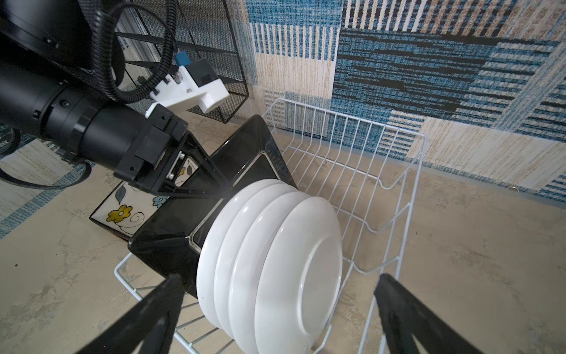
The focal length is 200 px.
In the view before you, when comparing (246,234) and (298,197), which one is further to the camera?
(298,197)

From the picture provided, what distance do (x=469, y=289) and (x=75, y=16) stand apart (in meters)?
0.555

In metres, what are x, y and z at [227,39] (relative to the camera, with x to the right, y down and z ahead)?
(-0.137, -0.329, 0.519)

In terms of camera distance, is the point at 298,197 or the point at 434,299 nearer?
the point at 298,197

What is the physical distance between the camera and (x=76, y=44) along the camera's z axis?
0.456ft

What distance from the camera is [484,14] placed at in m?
0.301

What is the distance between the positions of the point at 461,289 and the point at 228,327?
36.9 cm

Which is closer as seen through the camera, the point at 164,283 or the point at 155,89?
the point at 164,283

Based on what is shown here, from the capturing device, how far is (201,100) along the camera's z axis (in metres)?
0.218

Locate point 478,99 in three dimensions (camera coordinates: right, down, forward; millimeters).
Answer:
(373, -132, 372)

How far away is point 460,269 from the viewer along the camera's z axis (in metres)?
0.341

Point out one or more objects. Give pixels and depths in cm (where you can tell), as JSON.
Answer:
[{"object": "dish rack", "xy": [351, 120]}, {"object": "black-backed square plate", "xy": [165, 245], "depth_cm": 19.9}]

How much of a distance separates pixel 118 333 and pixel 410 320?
97mm

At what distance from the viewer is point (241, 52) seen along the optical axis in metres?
0.528

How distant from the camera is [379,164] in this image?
1.633ft

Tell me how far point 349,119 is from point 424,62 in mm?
180

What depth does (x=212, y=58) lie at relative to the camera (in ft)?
1.782

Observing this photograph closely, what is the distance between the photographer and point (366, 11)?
1.182ft
